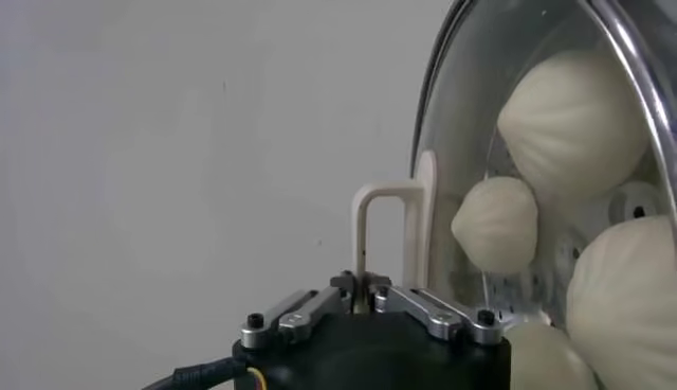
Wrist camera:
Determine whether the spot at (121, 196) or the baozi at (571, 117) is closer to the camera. The baozi at (571, 117)
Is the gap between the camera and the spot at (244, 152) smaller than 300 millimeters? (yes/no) No
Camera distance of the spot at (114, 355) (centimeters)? Around 55.1 centimeters
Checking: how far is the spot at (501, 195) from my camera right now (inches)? Around 10.0 inches
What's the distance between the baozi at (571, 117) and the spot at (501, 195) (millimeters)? Around 94 millimeters
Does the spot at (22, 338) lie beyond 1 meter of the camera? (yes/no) No
